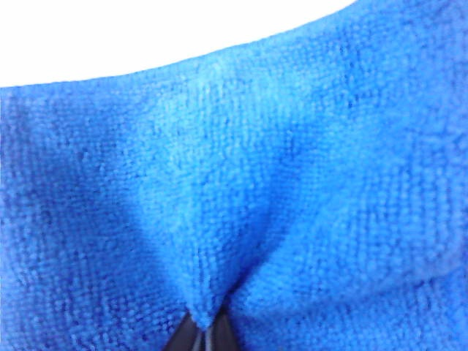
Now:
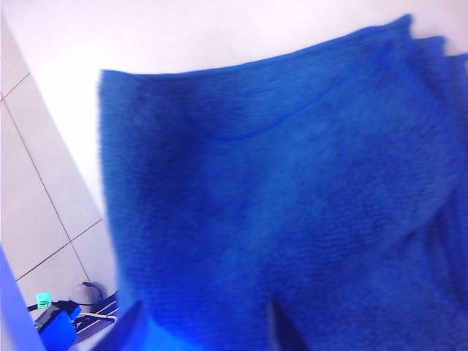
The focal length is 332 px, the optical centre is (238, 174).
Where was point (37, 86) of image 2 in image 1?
out of view
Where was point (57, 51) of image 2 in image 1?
out of view
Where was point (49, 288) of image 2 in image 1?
out of view
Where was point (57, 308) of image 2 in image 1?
out of view
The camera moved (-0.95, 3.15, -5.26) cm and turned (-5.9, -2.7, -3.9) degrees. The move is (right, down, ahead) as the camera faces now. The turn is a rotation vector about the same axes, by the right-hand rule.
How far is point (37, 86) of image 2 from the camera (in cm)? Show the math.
In image 1: out of view, so can't triangulate
Depth ≈ 21.8 cm
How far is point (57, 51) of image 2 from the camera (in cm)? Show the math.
In image 1: out of view, so can't triangulate
Depth ≈ 21.2 cm
